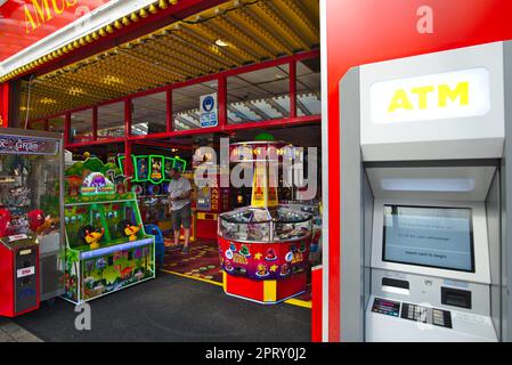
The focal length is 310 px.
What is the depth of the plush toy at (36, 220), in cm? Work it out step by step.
Endpoints: (35, 208), (35, 232)
Physical span ≈ 26.3 cm
Span in the image = 232 − 208 = 24 px
Distance = focal length × physical span / span in the image = 310 × 26.3 / 24 = 339.7 cm
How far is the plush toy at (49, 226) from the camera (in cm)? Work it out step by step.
Endpoints: (37, 227), (59, 227)
Physical span ≈ 24.8 cm
Span in the image = 59 − 37 = 22 px
Distance = focal length × physical span / span in the image = 310 × 24.8 / 22 = 349.5 cm
